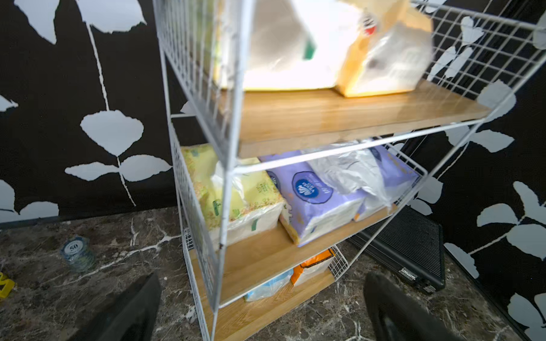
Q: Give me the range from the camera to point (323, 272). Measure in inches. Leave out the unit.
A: 18.8
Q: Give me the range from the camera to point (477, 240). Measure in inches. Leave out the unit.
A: 24.6
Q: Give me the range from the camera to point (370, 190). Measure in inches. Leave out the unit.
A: 8.1
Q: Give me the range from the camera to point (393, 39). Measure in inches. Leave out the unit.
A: 5.5
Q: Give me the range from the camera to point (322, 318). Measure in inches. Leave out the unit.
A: 16.8
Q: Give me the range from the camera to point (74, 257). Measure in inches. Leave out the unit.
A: 14.0
